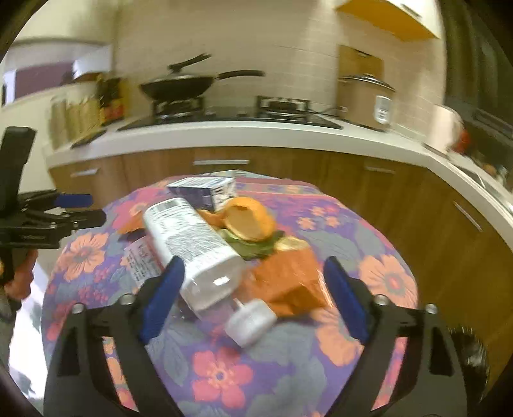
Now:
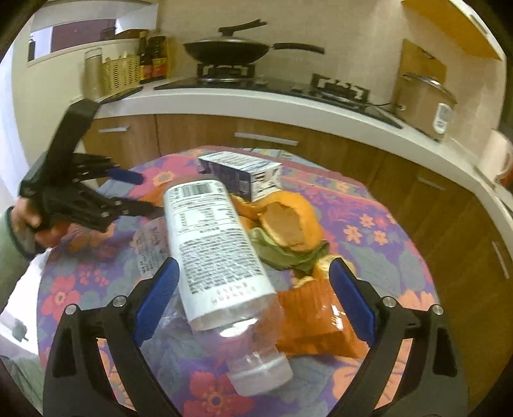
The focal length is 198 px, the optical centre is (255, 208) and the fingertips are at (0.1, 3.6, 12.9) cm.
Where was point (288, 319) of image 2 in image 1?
[260, 287]
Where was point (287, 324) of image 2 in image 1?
[260, 290]
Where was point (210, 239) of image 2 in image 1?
[185, 232]
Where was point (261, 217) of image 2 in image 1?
[224, 221]
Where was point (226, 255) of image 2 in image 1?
[199, 239]
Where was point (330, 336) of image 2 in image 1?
[297, 294]
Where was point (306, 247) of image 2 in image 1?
[263, 235]
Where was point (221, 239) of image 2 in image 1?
[193, 230]
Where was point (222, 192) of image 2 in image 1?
[187, 204]
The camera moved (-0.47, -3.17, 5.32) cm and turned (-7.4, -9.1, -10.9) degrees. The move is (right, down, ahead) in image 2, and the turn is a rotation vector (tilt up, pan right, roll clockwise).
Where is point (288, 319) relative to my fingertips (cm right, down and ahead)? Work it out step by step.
Same point in image 1: (260, 287)
Lens distortion: too large to triangulate
Estimated depth ≈ 13.5 cm
Right of the camera ≈ 2.5 cm
Down from the camera ≈ 8.6 cm
Offset = (right, down, depth) - fingertips = (2.5, 8.6, 13.5) - (0.1, 3.6, 12.9) = (2.4, 5.0, 0.6) cm
Between the fingers? no
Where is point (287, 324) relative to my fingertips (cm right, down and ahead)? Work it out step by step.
Same point in image 1: (260, 290)
Lens distortion: too large to triangulate
Estimated depth ≈ 13.2 cm
Right of the camera ≈ 2.4 cm
Down from the camera ≈ 8.9 cm
Offset = (right, down, depth) - fingertips = (2.4, 8.9, 13.2) - (0.1, 3.6, 12.9) = (2.3, 5.3, 0.3) cm
Between the fingers? no
